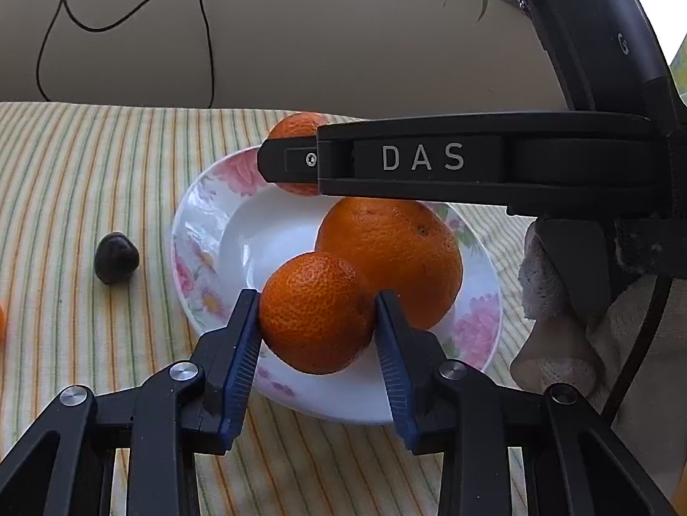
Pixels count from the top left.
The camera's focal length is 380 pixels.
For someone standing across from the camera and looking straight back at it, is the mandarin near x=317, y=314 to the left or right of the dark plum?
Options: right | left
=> left
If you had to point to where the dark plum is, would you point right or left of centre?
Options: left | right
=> left
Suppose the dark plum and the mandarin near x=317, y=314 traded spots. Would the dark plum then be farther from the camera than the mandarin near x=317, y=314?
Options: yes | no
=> no
